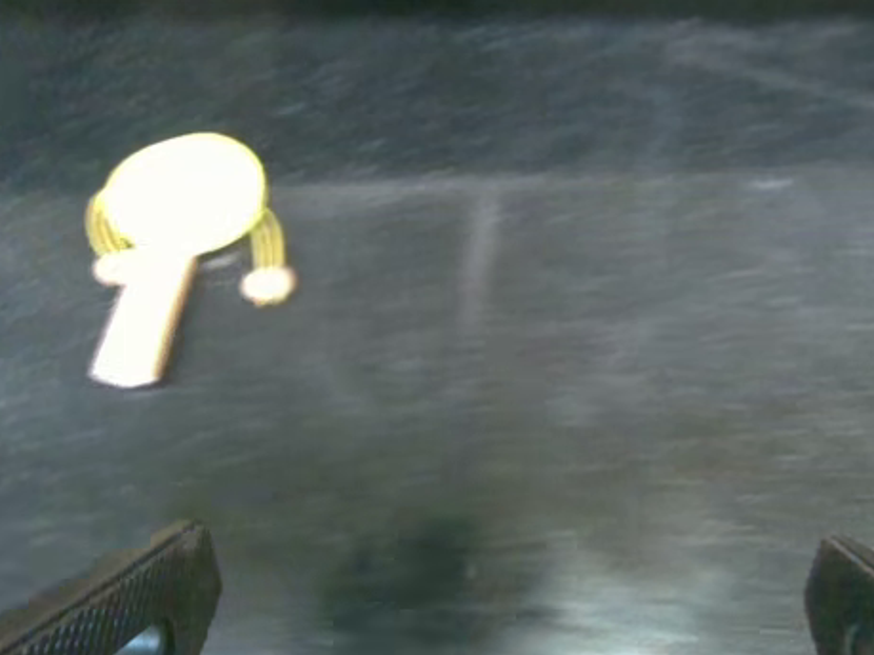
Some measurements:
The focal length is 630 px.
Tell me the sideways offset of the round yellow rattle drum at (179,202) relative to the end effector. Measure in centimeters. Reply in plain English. The sideways correction needed to align the end effector with the round yellow rattle drum at (179,202) is 12.8 centimeters left.
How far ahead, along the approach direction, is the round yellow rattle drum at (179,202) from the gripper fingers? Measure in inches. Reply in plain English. To be level with the round yellow rattle drum at (179,202), the gripper must still advance 6.1 inches.
